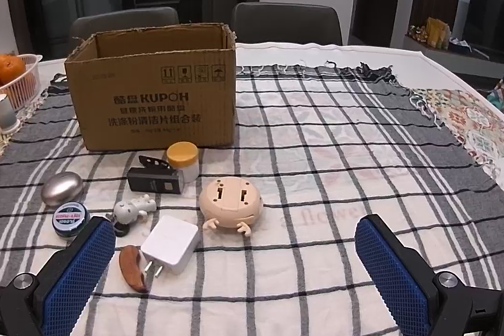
Q: Suppose a gap were cut just big enough for the open cardboard box located at column 158, row 97 to drop through. Could the yellow-lidded jar located at column 183, row 158 be dropped through it?
A: yes
Q: With the least rotation, the arm should get the silver oval case located at column 61, row 187 off the edge of the image. Should the camera yaw right or left?
A: right
